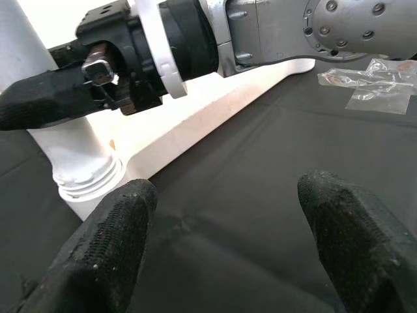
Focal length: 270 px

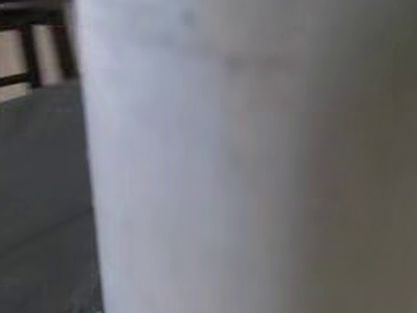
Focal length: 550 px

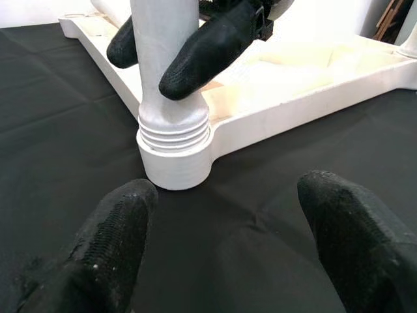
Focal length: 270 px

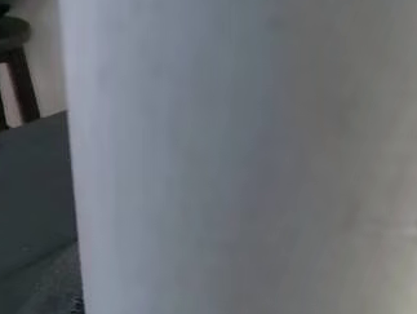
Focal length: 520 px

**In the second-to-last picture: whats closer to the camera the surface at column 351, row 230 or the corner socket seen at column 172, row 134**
The closer one is the surface at column 351, row 230.

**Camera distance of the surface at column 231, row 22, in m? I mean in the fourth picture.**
Around 0.049 metres.

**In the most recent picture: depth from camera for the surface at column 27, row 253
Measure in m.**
It's about 0.306 metres away.

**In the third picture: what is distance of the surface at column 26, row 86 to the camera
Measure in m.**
That's 0.339 metres.

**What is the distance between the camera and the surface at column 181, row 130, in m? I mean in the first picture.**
It's about 0.277 metres away.

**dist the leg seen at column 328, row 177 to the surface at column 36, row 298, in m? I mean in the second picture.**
Straight line: 0.243 metres.

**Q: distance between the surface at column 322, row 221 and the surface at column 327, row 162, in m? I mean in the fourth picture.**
I'd say 0.006 metres.

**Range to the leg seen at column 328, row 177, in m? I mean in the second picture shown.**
About 0.052 metres.

